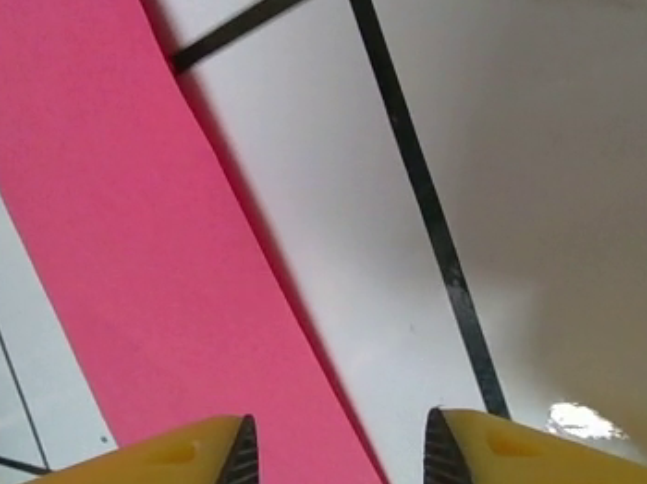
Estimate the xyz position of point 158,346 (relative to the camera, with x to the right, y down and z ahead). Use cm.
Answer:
(-3.9, 2.4, 17.3)

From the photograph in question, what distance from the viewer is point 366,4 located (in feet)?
0.326

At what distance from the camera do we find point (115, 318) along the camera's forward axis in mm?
185

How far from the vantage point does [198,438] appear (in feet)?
0.274

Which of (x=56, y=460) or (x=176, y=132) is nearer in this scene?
(x=176, y=132)

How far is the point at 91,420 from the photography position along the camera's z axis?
218 mm

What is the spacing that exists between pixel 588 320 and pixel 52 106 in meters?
0.134

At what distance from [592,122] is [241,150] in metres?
0.065

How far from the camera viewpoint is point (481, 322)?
0.341ft

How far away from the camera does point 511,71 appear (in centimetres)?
8.8

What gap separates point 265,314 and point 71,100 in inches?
2.80

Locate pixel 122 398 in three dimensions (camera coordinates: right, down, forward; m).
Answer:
(-0.052, 0.041, 0.195)

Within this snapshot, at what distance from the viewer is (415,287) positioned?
111 millimetres

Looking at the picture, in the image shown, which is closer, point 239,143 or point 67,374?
point 239,143

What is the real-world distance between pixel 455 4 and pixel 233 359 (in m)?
0.089

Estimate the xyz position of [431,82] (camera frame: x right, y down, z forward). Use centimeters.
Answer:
(1.4, -2.1, 9.6)

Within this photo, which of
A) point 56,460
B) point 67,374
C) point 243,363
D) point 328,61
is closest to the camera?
point 328,61

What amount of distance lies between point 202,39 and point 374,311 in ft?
0.184

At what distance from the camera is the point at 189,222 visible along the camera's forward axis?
0.484 ft

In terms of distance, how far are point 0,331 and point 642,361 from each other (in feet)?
0.725

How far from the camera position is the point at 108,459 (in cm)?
7.9

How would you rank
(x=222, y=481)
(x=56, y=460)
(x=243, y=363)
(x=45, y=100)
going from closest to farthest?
(x=222, y=481) < (x=243, y=363) < (x=45, y=100) < (x=56, y=460)

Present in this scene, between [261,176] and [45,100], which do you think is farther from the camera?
[45,100]
